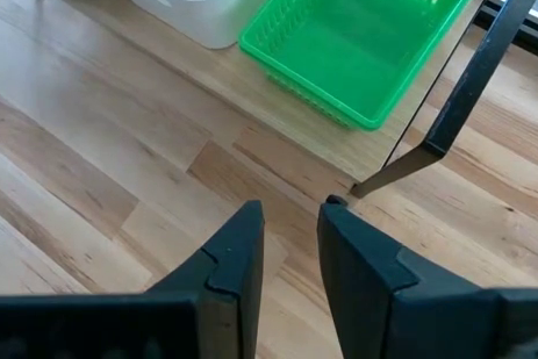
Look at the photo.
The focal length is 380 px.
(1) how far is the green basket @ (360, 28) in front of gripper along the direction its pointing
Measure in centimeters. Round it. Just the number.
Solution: 24
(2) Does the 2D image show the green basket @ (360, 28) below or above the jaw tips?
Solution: above
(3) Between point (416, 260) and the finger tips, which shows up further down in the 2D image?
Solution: point (416, 260)
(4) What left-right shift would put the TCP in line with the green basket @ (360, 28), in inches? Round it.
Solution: 3 to the right
